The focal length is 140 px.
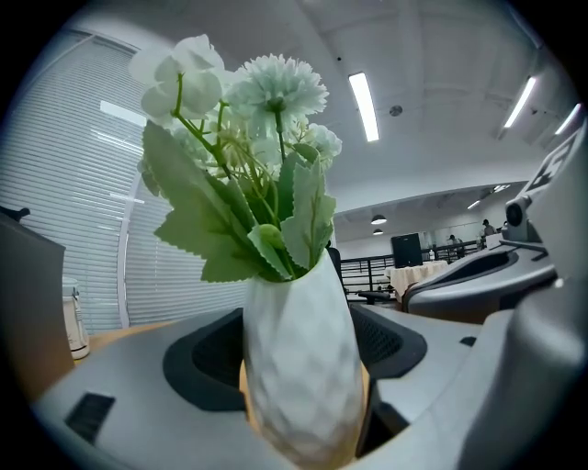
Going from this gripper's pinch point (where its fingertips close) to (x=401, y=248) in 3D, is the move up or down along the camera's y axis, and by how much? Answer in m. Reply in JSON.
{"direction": "down", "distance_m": 0.108}

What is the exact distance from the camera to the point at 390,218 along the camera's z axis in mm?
4891

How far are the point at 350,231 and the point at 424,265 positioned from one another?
160.21 inches

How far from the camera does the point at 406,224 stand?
4.707 meters

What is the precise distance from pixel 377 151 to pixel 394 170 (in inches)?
25.41

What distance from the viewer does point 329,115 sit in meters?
2.101

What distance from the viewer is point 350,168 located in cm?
322.2

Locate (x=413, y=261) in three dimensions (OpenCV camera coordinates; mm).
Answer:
(1738, 346, 1676)

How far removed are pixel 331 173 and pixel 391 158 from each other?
159.6cm

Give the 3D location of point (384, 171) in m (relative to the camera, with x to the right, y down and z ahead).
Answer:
(2.114, -1.603, 2.810)

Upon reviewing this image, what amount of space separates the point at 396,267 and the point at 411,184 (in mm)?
2097

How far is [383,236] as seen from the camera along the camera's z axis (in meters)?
5.266

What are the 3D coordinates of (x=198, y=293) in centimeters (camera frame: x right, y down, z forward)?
(-55.7, 31.9, 66.8)

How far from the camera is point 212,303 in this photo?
725 mm

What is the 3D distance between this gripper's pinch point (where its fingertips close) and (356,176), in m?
3.725

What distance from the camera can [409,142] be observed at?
2368mm

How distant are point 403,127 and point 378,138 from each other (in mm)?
1226

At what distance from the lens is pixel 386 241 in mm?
5233

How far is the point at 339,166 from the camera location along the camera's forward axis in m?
3.367

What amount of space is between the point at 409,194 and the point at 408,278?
2039 mm

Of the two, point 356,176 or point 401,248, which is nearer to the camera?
point 401,248
